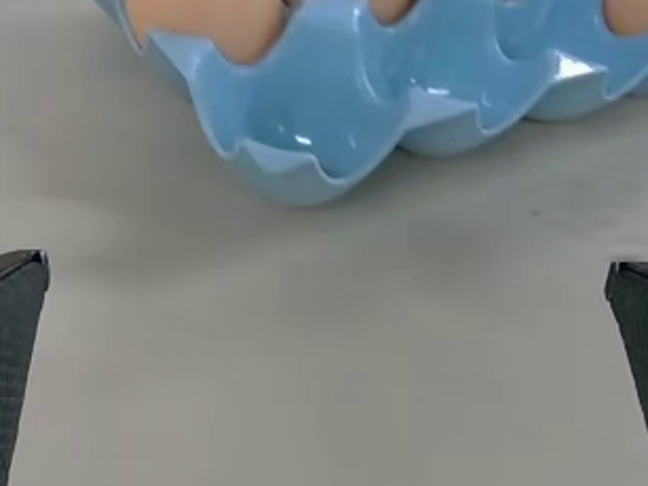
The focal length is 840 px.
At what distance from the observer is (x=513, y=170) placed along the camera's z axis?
0.800 feet

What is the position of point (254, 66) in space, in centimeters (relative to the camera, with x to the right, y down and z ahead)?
(-1.8, -4.5, 21.3)

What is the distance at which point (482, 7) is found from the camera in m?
0.233

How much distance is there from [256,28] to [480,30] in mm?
64

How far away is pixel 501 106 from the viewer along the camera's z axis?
22.7cm

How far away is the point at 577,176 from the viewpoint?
0.246m

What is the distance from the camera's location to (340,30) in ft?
0.693

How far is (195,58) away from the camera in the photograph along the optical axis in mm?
197

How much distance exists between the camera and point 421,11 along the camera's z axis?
0.763 feet

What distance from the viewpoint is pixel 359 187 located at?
22.7 centimetres

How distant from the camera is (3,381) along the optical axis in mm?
86

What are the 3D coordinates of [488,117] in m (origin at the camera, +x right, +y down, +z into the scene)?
(0.044, -0.034, 0.227)

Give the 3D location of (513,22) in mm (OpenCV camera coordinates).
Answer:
(57, -66, 254)
